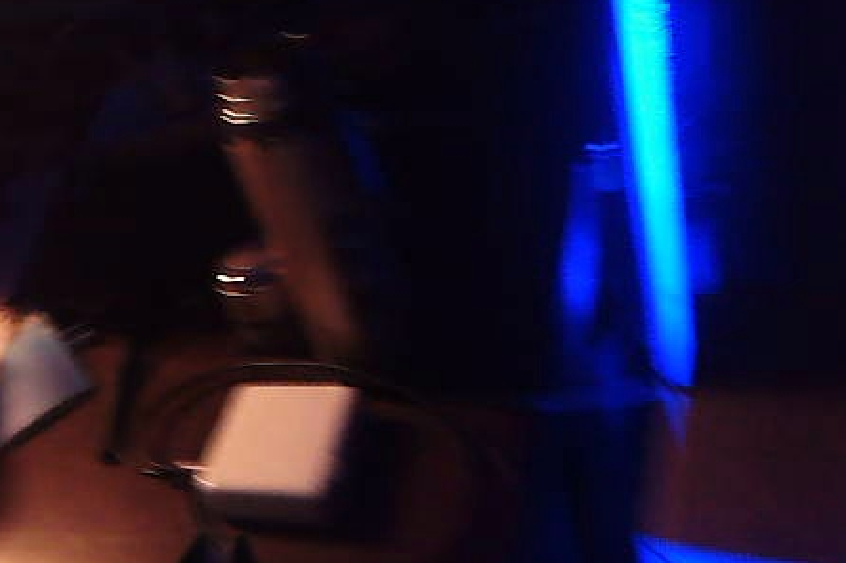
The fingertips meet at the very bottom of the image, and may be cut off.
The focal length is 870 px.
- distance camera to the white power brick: 495 mm
